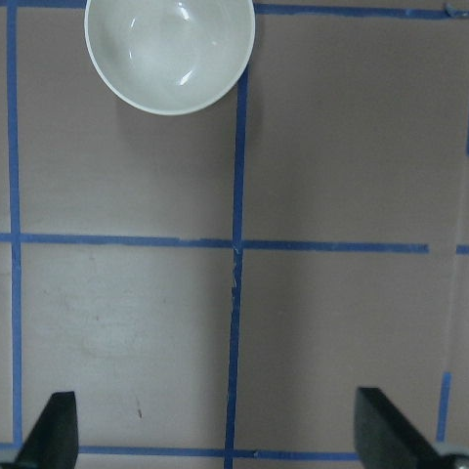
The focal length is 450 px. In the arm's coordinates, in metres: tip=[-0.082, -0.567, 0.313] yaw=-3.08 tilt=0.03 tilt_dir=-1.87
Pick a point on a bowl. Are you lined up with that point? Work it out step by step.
Bowl: at (171, 56)
Spot straight below the gripper: (188, 263)
Offset right in the image ~ -0.014 m
Offset up in the image ~ 0.216 m
Image right, in the arm's axes = (cos(yaw), sin(yaw)) = (cos(-3.08), sin(-3.08)) = (-0.998, -0.062)
Image up, in the arm's axes = (-sin(yaw), cos(yaw)) = (0.062, -0.998)
Move = offset right * image right + offset up * image up = -0.014 * (-0.998, -0.062) + 0.216 * (0.062, -0.998) = (0.027, -0.215) m
Target = tip + move = (-0.082, -0.567) + (0.027, -0.215) = (-0.055, -0.782) m
Distance to move = sqrt(0.027**2 + (-0.215)**2) = 0.217 m
Lined up (within 0.02 m)? 0.217 >= 0.02, so no
